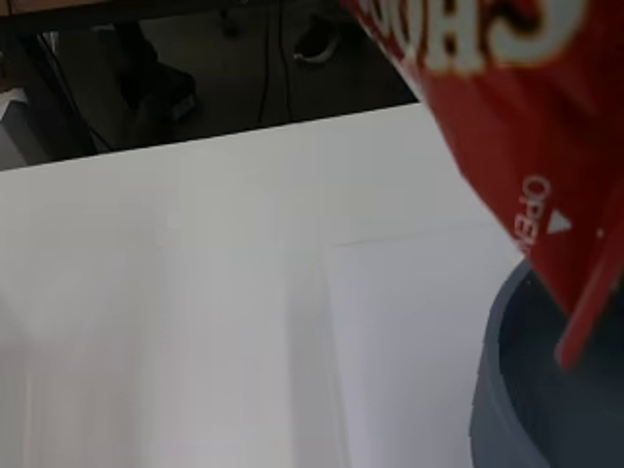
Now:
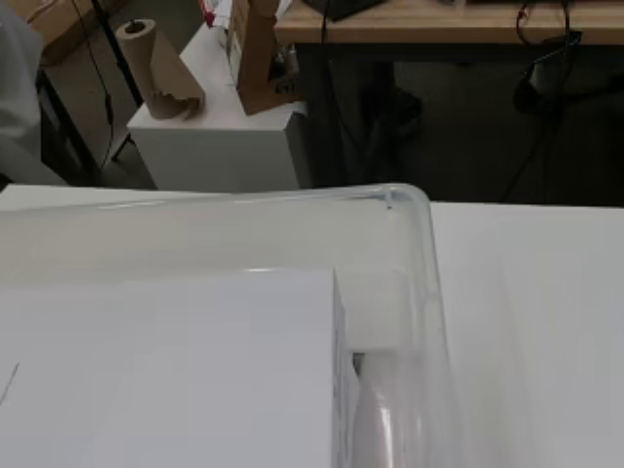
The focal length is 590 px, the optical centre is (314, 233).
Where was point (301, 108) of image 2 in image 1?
[20, 95]
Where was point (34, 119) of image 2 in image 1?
out of view
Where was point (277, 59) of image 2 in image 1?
out of view
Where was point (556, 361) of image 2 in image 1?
[211, 304]
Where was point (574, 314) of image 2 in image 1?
[232, 247]
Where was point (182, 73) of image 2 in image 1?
out of view
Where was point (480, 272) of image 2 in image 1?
[135, 224]
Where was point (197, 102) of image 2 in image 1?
out of view
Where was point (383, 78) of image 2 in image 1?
[137, 57]
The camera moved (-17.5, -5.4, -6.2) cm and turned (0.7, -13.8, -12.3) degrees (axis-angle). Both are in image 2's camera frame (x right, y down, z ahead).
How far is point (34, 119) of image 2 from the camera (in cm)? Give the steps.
Match in image 1: out of view, so can't triangulate
Depth by eye ≈ 152.3 cm
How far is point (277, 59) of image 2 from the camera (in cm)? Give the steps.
Match in image 1: out of view, so can't triangulate
Depth by eye ≈ 128.0 cm
